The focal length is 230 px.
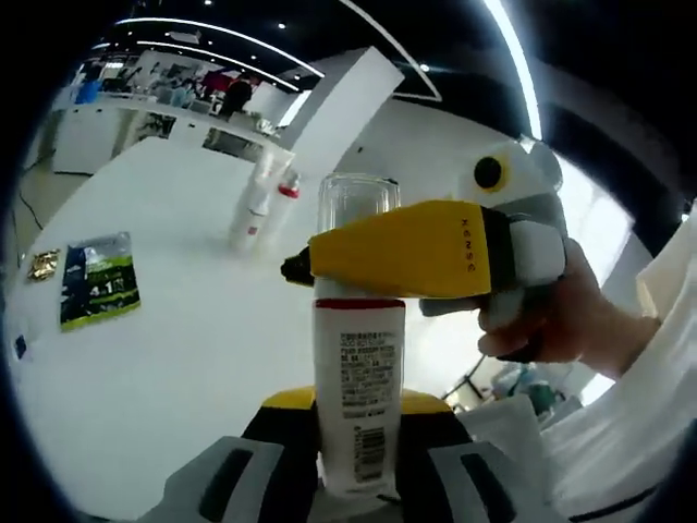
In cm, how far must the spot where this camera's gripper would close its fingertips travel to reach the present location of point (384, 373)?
5.9

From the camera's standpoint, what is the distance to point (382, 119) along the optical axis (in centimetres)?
299.6

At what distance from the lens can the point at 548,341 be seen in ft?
0.387

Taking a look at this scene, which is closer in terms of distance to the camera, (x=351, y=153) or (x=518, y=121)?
(x=518, y=121)

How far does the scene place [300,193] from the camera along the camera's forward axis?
924mm

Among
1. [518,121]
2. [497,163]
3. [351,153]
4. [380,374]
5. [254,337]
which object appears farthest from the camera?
[351,153]

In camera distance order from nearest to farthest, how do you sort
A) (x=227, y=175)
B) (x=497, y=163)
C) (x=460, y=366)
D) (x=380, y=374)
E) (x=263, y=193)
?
(x=380, y=374) → (x=497, y=163) → (x=263, y=193) → (x=460, y=366) → (x=227, y=175)

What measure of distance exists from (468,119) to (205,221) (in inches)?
130.66

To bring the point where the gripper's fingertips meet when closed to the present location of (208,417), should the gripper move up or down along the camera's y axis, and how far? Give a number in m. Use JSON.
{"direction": "down", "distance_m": 0.067}

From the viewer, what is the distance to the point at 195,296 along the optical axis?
0.234 meters

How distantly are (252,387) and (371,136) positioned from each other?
378.4cm

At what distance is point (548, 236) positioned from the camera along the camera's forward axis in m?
0.061

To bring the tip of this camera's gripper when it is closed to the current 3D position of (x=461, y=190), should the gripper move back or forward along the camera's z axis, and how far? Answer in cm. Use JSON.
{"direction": "forward", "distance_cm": 2.0}

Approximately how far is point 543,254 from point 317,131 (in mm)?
2886

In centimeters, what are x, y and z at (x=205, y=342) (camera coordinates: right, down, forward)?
(-16.5, 6.2, 20.1)

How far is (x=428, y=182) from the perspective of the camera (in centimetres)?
260.0

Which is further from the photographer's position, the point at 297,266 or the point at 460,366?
the point at 460,366

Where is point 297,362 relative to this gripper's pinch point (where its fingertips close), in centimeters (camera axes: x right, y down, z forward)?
(-7.3, 4.5, 14.0)

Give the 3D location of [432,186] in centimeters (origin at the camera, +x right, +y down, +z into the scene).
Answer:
(90.9, -120.3, 257.3)

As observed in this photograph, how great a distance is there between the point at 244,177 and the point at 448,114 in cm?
309.9

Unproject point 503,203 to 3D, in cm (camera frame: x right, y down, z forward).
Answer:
(8.8, -4.9, 11.4)

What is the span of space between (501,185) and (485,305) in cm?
7.7

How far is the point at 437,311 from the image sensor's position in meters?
0.122

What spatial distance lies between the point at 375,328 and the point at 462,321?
86.9 cm

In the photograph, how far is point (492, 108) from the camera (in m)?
1.914

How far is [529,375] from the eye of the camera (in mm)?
1221
